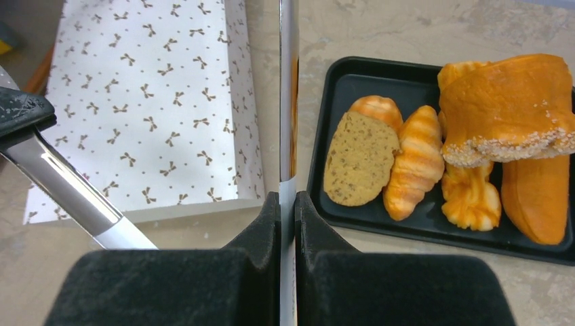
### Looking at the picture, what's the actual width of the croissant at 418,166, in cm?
5.5 centimeters

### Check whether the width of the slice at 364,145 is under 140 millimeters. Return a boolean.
true

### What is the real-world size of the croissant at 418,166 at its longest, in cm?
13.8 centimeters

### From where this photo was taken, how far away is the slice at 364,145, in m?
0.343 meters

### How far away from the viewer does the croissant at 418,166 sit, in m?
0.328 meters

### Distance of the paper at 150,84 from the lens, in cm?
33.5 centimeters

